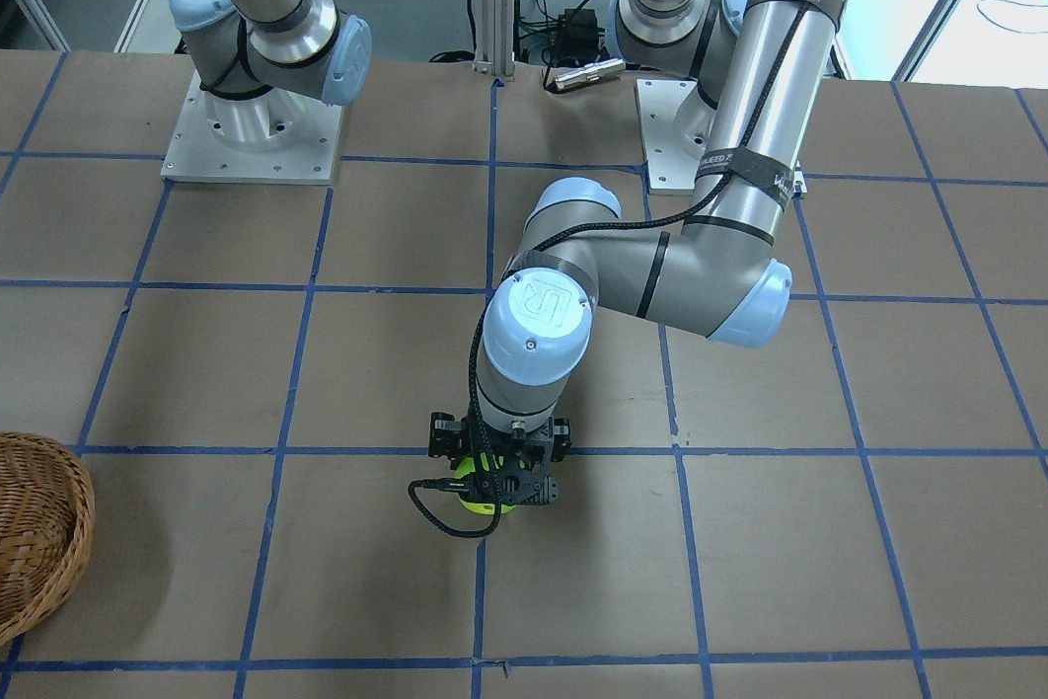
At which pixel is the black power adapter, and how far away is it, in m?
(575, 32), 2.238 m
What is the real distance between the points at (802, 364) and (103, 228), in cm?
101.1
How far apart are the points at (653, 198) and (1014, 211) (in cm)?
57.8
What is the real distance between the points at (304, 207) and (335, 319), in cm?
20.9
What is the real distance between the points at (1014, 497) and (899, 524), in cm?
16.4
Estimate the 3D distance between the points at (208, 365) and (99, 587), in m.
0.28
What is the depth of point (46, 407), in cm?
85.9
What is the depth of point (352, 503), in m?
0.81
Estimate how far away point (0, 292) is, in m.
0.94
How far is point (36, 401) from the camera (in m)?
0.86
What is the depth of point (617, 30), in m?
0.97
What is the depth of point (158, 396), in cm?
86.9
